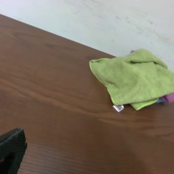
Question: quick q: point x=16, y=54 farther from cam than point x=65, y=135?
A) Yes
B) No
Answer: A

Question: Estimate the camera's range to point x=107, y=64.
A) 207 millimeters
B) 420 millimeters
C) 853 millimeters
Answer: B

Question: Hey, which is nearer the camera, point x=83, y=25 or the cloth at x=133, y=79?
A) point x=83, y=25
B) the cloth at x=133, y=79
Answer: B

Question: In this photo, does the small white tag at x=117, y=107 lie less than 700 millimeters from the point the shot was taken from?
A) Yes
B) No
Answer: A

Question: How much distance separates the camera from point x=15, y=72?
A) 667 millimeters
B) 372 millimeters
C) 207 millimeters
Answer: B

